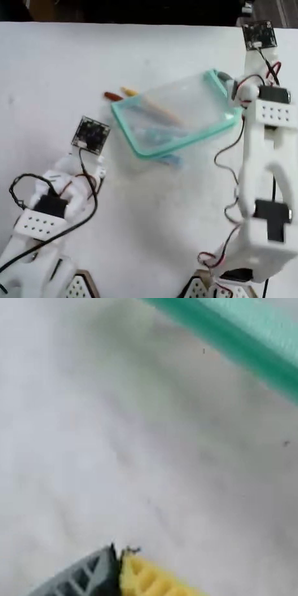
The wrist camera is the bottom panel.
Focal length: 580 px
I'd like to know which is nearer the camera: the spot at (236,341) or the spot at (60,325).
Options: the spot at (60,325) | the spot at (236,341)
the spot at (236,341)
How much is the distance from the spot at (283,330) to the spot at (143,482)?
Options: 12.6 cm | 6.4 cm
6.4 cm
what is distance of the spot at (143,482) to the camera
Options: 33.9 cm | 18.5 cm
18.5 cm
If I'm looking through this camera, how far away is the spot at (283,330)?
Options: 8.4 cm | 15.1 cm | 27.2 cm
15.1 cm
